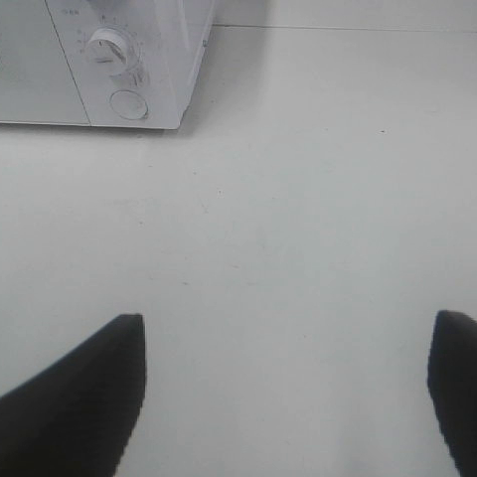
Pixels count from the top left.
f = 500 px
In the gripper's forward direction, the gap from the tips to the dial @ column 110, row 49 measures thirty-six centimetres.
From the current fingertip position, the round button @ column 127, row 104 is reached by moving fifteen centimetres left, zero centimetres up and forty-one centimetres forward.
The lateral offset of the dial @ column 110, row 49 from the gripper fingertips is fifteen centimetres left.
